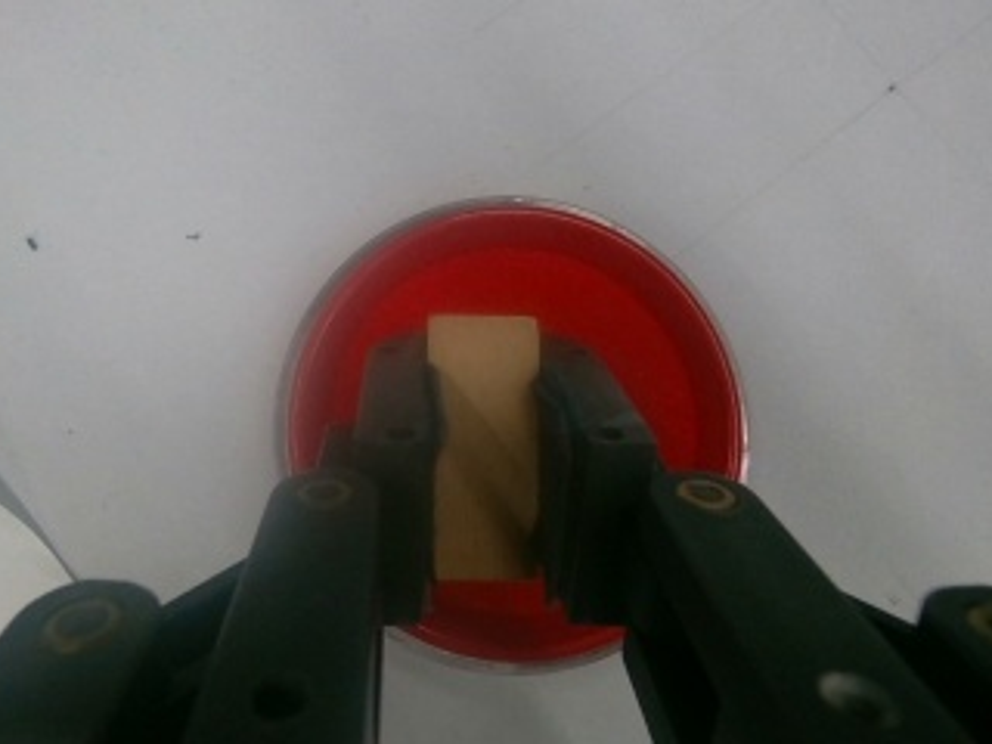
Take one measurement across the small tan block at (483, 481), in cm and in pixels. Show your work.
Actual span ≈ 3.7 cm
Endpoints: (483, 317), (483, 581)
Span in the image = 581 - 317 = 264 px
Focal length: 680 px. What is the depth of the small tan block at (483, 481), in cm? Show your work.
Distance from the camera = focal length * actual span / span in the image = 680 * 3.7 / 264 = 9.5 cm
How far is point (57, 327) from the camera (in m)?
0.127
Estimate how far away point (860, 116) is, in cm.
13.7
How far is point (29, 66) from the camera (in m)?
0.134
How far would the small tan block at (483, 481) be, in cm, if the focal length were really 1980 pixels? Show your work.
Distance from the camera = focal length * actual span / span in the image = 1980 * 3.7 / 264 = 27.8 cm
